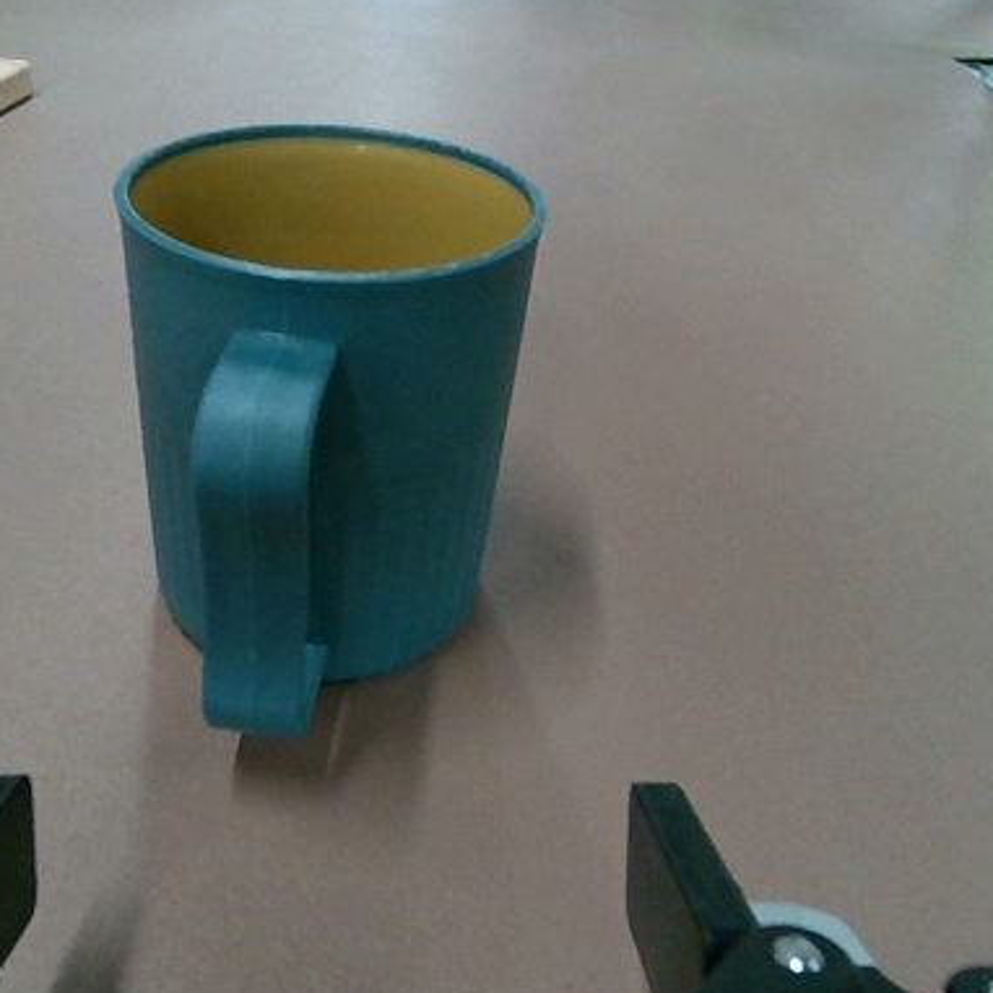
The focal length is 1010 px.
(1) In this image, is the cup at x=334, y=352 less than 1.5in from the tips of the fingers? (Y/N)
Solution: N
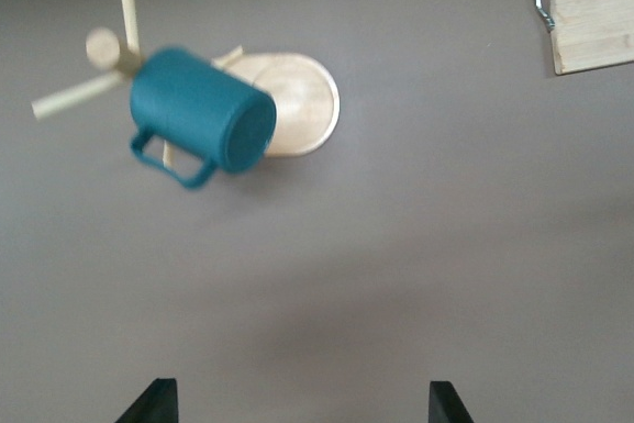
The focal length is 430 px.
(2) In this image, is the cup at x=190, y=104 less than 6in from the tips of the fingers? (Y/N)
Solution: N
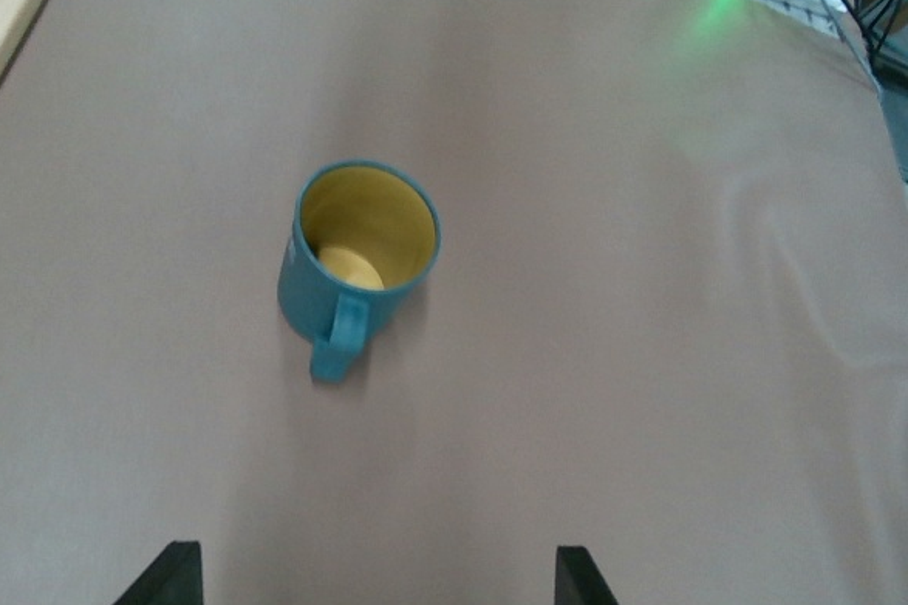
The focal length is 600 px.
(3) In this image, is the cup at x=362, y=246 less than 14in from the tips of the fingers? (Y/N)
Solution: Y
